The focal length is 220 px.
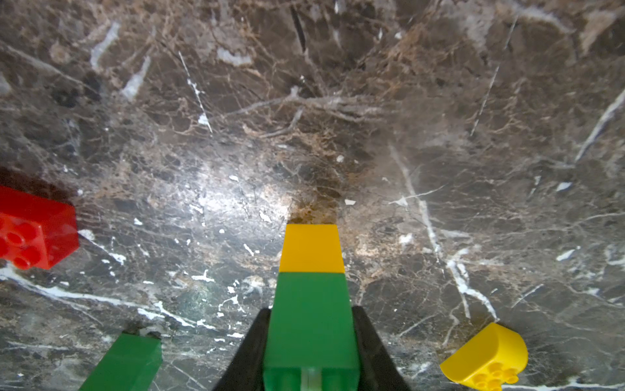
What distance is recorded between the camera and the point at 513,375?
17.0cm

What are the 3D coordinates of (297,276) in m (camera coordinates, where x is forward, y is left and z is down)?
(0.101, 0.006, 0.035)

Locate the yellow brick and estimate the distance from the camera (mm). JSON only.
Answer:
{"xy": [311, 248], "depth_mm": 118}

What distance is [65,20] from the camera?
0.095 metres

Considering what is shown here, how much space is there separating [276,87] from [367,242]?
0.336ft

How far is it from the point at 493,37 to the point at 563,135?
2.63 inches

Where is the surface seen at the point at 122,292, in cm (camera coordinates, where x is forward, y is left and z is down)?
(16.2, 14.1, 6.8)

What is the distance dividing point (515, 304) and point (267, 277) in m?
0.192

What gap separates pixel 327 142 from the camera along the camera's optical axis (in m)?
0.117

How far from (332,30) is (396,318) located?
0.614 feet

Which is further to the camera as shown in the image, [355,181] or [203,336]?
[203,336]

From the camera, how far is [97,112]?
4.35 inches

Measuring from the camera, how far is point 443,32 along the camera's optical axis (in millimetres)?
98

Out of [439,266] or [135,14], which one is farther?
[439,266]

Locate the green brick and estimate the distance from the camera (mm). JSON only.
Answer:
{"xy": [311, 314], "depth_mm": 84}

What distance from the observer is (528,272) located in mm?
156

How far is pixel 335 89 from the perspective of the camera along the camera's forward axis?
0.351 feet

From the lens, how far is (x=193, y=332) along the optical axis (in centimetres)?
18.1

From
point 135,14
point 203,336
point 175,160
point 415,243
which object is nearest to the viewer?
point 135,14
